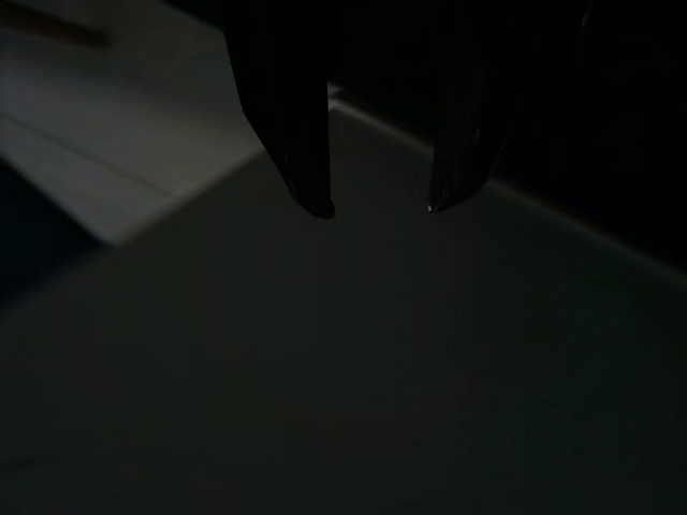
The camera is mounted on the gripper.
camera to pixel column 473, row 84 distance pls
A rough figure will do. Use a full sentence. Seen from the camera, pixel column 473, row 84 lies at a depth of 3 in.
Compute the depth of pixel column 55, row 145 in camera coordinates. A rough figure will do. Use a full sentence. In this image, the depth of pixel column 55, row 145 is roughly 31 in.
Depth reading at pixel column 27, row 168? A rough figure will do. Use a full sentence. The picture puts pixel column 27, row 168 at a depth of 32 in.
